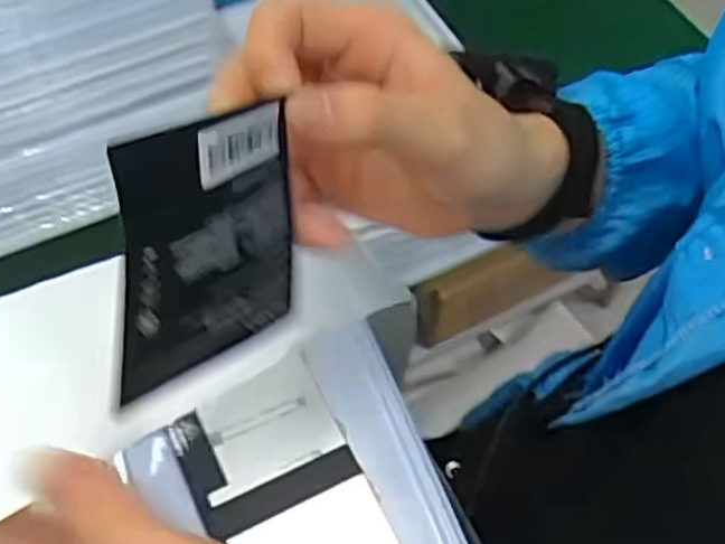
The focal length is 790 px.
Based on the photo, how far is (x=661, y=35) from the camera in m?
1.378

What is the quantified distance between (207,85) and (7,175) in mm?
140

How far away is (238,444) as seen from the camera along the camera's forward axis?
17.93 inches

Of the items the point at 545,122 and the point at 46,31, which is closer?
the point at 545,122

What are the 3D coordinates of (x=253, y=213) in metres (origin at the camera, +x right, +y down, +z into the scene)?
(-0.032, -0.017, 0.234)

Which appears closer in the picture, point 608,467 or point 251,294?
point 251,294

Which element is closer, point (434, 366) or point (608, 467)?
point (608, 467)

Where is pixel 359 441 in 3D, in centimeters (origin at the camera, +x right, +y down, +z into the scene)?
(-0.2, 9.7, 45.4)

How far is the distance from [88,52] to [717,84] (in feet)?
1.108

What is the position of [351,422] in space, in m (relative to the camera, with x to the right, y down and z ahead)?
(-0.006, 0.088, 0.461)

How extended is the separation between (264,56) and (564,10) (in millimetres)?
1106

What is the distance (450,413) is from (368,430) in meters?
0.748

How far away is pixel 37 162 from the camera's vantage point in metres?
0.504

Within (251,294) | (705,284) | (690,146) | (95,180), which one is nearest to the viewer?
(251,294)

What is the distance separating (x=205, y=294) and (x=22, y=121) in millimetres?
314

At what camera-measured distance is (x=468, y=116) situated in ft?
0.927

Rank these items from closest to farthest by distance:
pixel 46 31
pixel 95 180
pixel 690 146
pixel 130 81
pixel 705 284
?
pixel 705 284, pixel 690 146, pixel 46 31, pixel 130 81, pixel 95 180

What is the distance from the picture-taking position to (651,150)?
374 millimetres

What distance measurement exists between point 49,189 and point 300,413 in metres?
0.229

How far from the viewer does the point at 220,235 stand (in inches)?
8.70

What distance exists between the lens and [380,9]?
0.944ft

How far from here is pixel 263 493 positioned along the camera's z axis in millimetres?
439

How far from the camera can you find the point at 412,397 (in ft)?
4.040
